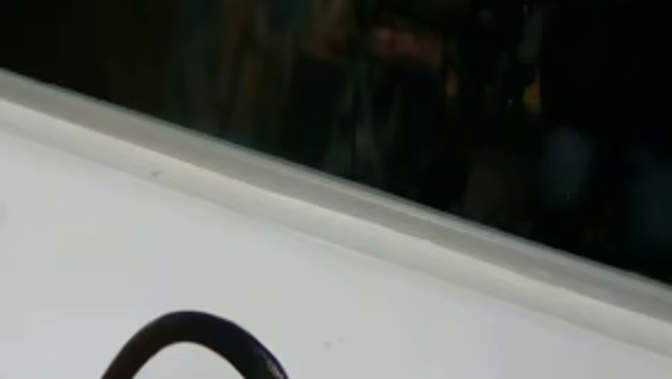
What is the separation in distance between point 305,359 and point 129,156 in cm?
19.2

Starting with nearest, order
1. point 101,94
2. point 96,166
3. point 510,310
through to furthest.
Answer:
point 510,310 → point 96,166 → point 101,94

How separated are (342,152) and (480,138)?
100 millimetres

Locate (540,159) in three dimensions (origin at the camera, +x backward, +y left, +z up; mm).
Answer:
(-544, -143, 21)

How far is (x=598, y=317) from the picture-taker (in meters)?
0.490

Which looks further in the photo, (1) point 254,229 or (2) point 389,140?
(2) point 389,140

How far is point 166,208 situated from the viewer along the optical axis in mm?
527

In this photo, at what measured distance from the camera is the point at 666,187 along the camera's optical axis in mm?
536

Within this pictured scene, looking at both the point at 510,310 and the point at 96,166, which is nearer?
the point at 510,310

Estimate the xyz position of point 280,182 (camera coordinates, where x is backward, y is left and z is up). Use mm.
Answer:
(-529, 40, 5)

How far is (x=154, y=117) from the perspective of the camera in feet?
1.909

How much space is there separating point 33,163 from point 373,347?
0.278 metres

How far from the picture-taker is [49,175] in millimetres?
538

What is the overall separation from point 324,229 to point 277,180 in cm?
5.0

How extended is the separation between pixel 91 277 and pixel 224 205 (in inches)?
5.09

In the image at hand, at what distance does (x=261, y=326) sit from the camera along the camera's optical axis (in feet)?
1.780

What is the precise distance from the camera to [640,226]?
54.8 cm

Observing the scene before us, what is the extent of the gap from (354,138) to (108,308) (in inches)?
8.98

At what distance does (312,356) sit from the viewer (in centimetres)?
54.2

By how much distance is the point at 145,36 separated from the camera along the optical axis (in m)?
0.565

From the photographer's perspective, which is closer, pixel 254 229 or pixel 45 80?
pixel 254 229

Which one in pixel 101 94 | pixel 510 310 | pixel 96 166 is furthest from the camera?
pixel 101 94

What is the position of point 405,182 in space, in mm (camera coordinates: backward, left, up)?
(-568, -51, 5)
